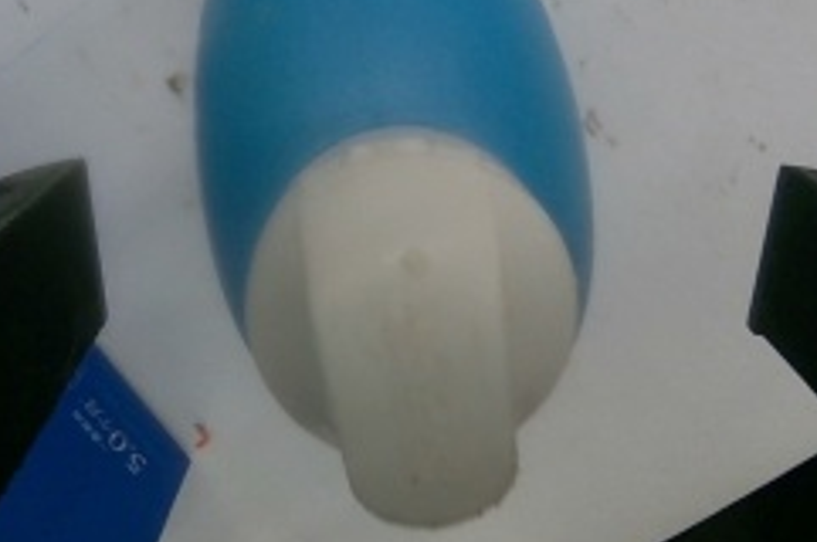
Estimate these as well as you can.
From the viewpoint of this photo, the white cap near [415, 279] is 6.3 cm away.
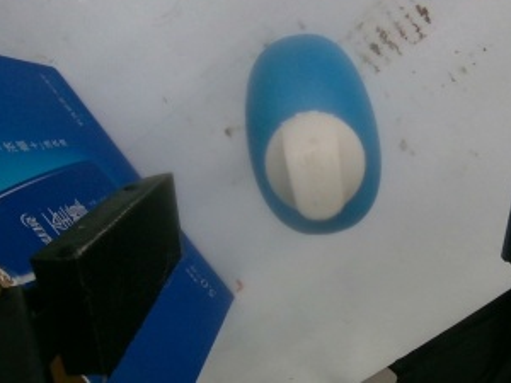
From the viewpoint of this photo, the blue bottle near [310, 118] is 11.8 cm away.
